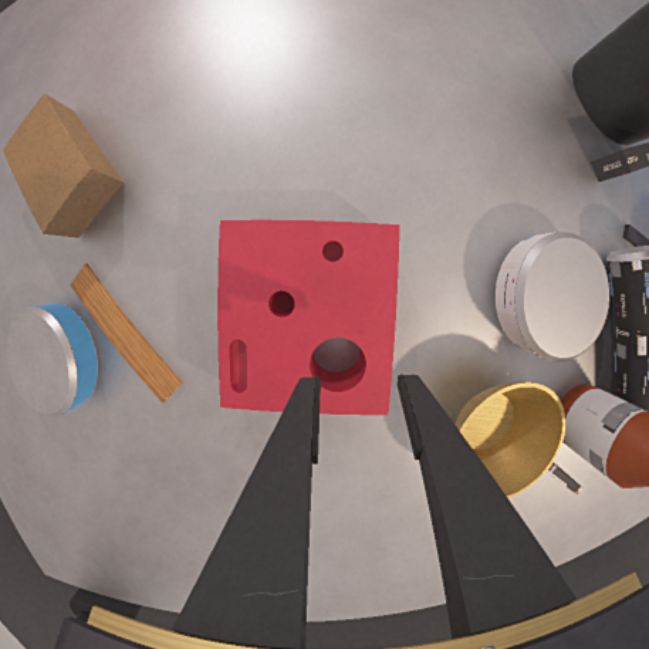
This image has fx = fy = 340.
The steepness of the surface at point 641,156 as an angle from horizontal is 0°.
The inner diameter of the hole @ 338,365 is 3 cm.
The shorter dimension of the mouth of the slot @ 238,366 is 1 cm.
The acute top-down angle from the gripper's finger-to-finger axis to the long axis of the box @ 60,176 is 50°.
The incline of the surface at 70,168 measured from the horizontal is 0°.
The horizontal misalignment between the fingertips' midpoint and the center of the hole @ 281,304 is 5 cm.
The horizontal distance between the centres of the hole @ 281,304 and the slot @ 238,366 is 4 cm.
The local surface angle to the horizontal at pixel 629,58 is 89°.
